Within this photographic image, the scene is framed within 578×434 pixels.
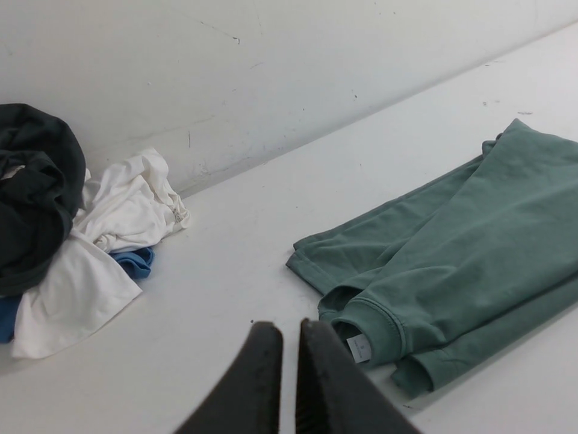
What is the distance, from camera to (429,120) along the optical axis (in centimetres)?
76.0

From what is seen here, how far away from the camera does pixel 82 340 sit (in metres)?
0.568

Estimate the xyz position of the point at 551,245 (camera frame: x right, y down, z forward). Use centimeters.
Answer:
(21.1, 2.3, 44.2)

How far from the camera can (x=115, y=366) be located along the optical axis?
521 millimetres

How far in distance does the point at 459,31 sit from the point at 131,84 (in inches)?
19.73

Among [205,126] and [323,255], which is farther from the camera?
[205,126]

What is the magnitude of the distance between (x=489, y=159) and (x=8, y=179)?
1.668ft

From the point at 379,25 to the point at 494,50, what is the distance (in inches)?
9.40

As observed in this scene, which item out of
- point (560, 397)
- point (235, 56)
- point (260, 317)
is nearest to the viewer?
point (560, 397)

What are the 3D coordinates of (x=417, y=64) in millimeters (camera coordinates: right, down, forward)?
(196, -233, 838)

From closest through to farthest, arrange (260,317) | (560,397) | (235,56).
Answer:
(560,397), (260,317), (235,56)

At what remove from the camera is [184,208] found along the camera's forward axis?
744mm

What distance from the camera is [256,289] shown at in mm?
563

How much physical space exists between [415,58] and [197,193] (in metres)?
0.387

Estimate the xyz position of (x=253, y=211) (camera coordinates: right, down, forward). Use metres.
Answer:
(-0.045, -0.007, 0.694)

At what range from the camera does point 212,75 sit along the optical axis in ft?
2.304

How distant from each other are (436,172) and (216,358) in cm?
34.0

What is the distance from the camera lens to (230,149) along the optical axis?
2.517 ft

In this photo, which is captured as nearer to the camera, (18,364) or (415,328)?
(415,328)

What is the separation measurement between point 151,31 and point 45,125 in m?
0.164

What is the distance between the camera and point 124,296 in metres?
0.595

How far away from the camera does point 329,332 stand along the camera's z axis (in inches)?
4.20

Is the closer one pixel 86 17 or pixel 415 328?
pixel 415 328
